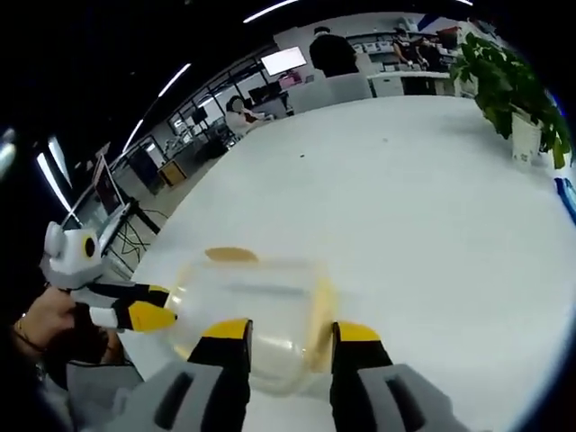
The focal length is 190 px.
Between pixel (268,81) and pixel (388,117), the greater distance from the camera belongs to pixel (268,81).
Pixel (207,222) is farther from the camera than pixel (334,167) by 0.066 m.
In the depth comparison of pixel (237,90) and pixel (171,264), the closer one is pixel (171,264).
